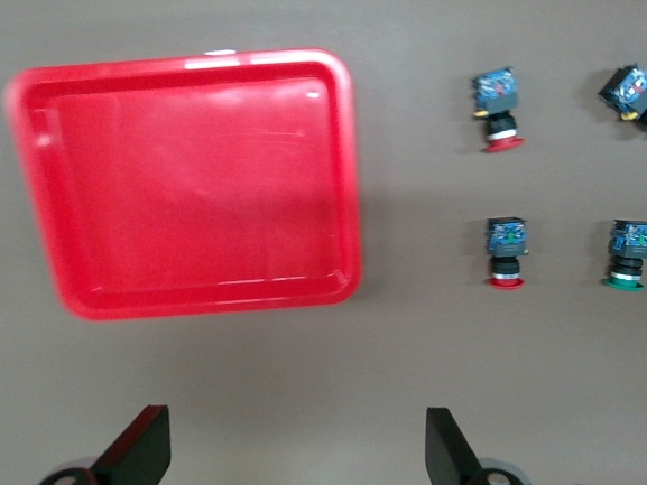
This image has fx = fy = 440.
Could you work out the distance between the red tray located at (188, 180) and the spot at pixel (271, 463)?
Answer: approx. 39 cm
Could you work out the distance between the spot at pixel (543, 334) and the spot at pixel (258, 160)?
Answer: approx. 40 cm
Could you work out the distance between the spot at pixel (468, 133) and the spot at pixel (156, 149)?
Answer: approx. 33 cm
Could you work out the distance between the spot at pixel (612, 255) and the spot at pixel (534, 376)?
Answer: approx. 18 cm
What's the range from the camera to the red tray located at (188, 180)?
Answer: approx. 47 cm
